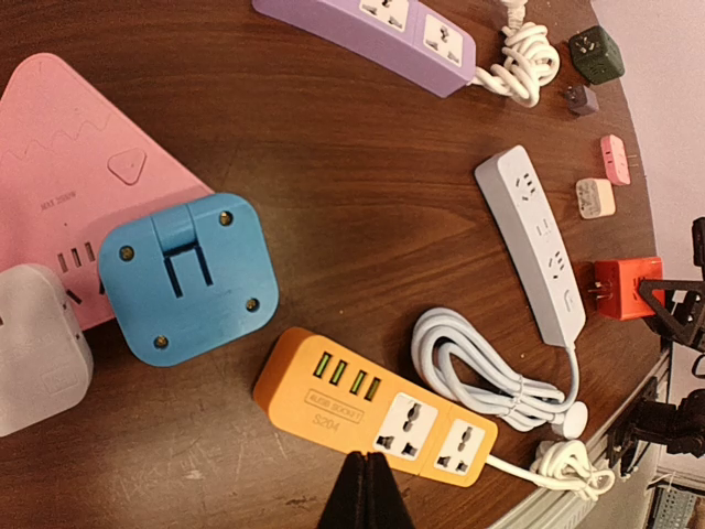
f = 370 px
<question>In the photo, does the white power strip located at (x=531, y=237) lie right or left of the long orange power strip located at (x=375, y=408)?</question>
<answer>Right</answer>
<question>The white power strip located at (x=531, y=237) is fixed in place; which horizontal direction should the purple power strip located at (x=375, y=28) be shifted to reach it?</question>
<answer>Right</answer>
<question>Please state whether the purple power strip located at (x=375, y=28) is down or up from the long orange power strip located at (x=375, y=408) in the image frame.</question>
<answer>Up</answer>
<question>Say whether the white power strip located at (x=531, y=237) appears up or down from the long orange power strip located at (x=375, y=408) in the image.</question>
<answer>Up</answer>
